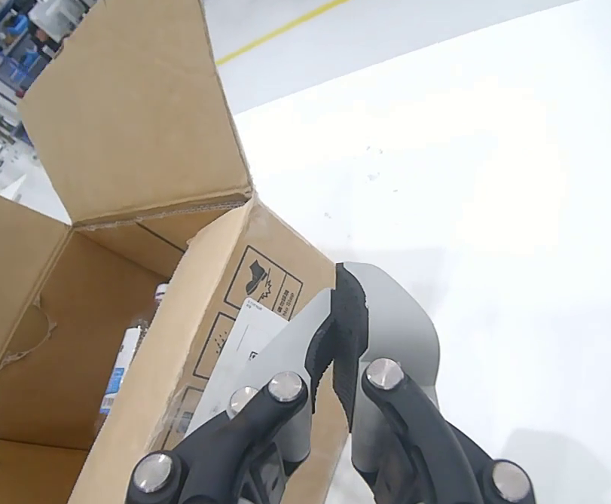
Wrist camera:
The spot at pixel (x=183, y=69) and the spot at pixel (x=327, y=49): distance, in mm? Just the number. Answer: 2032
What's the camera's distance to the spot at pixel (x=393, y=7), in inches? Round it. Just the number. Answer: 71
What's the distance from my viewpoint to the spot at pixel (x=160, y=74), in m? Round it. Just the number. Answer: 0.21
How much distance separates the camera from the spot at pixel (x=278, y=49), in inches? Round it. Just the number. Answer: 92
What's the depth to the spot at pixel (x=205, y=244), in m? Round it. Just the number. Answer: 0.22
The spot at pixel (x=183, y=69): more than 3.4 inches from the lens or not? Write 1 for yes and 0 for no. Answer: 1
